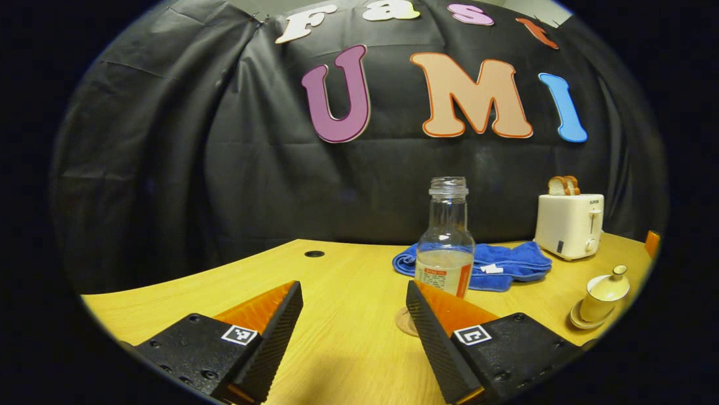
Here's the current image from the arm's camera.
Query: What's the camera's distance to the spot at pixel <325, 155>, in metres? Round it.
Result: approximately 0.61 metres
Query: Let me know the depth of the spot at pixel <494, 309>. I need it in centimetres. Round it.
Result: approximately 20 centimetres
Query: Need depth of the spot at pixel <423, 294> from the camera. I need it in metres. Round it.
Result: approximately 0.12 metres
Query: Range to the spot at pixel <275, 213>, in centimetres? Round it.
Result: approximately 68 centimetres
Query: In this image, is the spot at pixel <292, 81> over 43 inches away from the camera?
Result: no
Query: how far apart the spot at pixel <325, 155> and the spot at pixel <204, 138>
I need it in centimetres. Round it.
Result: approximately 48 centimetres
